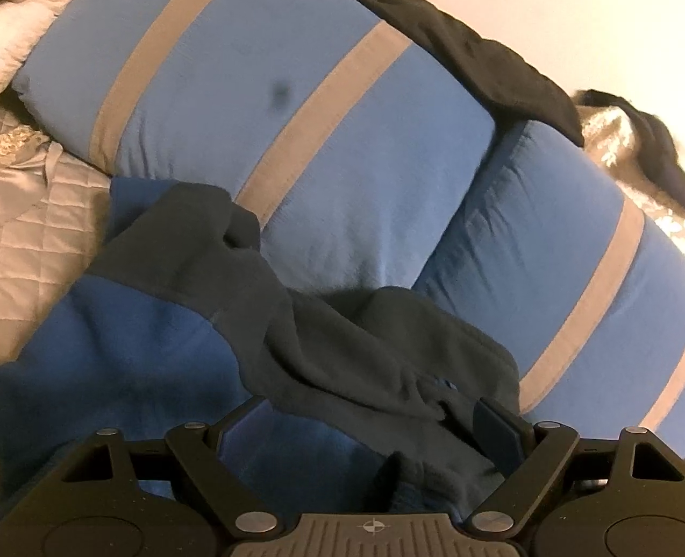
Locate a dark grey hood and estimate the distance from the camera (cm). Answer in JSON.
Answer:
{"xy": [377, 351], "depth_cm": 31.8}

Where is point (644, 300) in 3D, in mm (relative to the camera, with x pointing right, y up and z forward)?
(374, -19, 390)

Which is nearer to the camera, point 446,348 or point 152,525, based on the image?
point 152,525

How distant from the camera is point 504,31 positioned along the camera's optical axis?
22.81 inches

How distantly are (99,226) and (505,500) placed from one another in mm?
399

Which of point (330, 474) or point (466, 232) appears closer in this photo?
point (330, 474)

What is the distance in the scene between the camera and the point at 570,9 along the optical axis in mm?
529

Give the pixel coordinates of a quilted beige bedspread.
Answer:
[11,245]

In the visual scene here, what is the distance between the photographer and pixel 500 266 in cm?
39.7

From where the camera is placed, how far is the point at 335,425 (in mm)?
269

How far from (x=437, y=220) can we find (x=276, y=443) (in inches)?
11.14

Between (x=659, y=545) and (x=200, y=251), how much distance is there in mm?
245

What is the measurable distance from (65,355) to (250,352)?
120mm

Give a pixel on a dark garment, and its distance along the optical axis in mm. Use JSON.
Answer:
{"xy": [485, 71], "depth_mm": 414}

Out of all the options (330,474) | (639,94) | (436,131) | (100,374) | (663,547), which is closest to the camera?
(663,547)

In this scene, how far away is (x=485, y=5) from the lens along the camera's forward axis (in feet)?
1.86

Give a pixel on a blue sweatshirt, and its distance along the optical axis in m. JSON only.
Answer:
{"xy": [124, 340], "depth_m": 0.194}

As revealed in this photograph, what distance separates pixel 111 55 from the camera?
1.056 feet

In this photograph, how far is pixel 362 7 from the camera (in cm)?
36.4

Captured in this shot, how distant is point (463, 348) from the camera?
0.35m

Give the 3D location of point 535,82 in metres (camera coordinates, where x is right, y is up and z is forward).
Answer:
(0.250, 0.268, 0.440)
